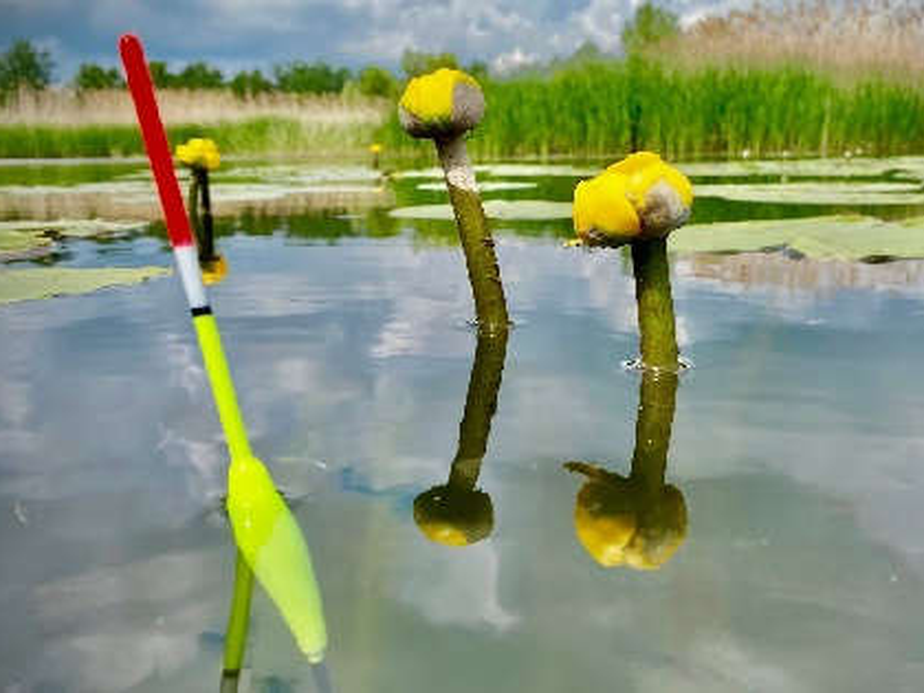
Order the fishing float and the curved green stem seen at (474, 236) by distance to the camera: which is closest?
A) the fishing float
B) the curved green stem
A)

